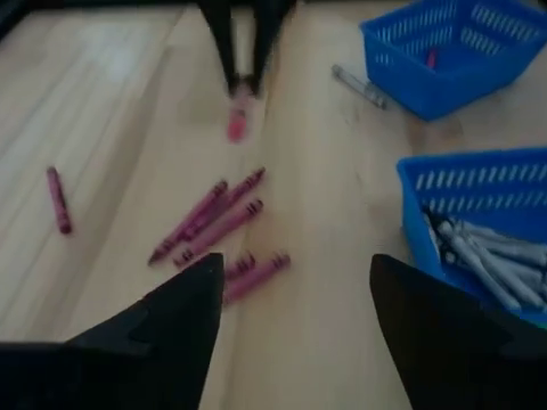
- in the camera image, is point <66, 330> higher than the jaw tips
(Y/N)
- N.
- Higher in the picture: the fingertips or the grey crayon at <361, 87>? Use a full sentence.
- The grey crayon at <361, 87> is higher in the picture.
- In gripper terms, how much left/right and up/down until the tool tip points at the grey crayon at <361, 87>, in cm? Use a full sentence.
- To face the grey crayon at <361, 87> head-on, the hand should translate 8.7 centimeters right and 4.3 centimeters up.
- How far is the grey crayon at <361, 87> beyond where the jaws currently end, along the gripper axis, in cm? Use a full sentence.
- The remaining forward travel before the fingers are even with the grey crayon at <361, 87> is 30.3 centimeters.
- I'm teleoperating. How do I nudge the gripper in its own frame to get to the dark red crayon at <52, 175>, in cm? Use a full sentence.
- In the end effector's own frame, reaching the dark red crayon at <52, 175> takes a move of 20.4 centimeters left, 3.0 centimeters down and 22.4 centimeters forward.
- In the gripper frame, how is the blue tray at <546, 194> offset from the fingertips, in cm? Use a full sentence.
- In the end effector's own frame, reaching the blue tray at <546, 194> takes a move of 18.9 centimeters right, 2.4 centimeters down and 15.3 centimeters forward.
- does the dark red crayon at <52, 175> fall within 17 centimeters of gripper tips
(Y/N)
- N
